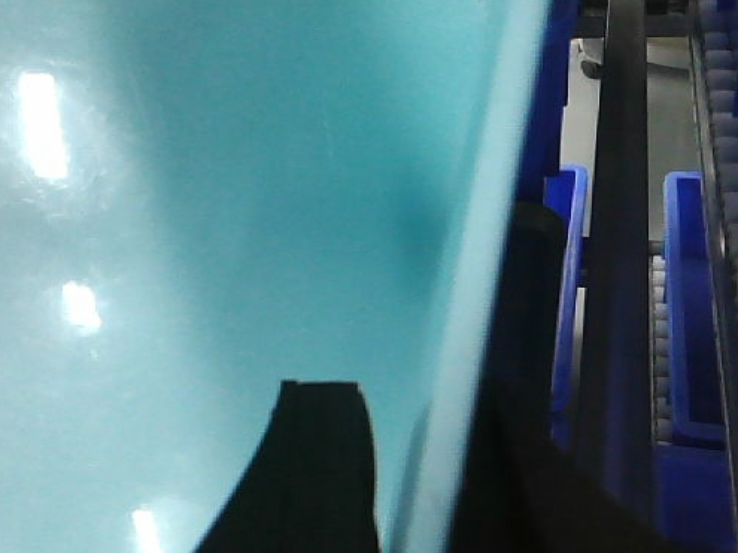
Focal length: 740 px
The estimated depth of point x=243, y=209 from the camera is 20 cm.
Of point x=540, y=307 and the pale turquoise plastic bin at x=207, y=196, the lower depth value goes to the pale turquoise plastic bin at x=207, y=196.
Of point x=440, y=27 and point x=451, y=501, the lower depth value goes to point x=451, y=501.
